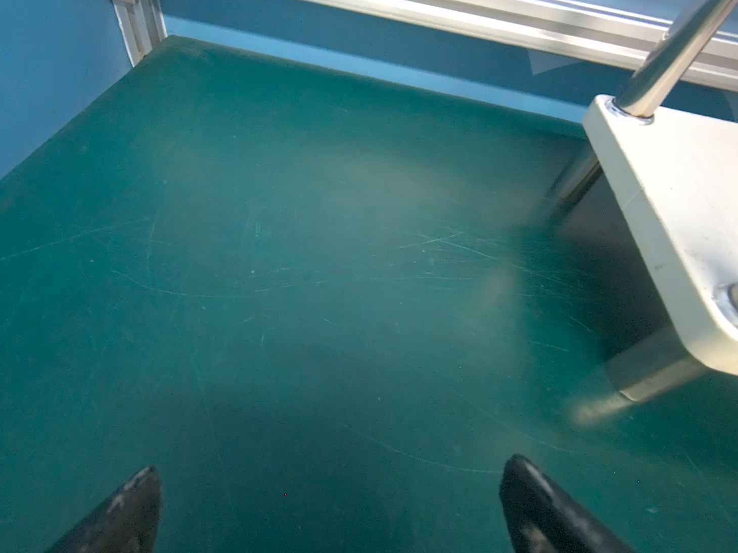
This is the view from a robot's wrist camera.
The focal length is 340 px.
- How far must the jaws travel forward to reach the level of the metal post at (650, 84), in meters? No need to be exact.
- Estimated 0.17 m.
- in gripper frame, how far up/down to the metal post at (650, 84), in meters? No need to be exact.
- It's 0.09 m up.
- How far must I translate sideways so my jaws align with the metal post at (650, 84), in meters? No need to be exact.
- Roughly 0.20 m to the right.
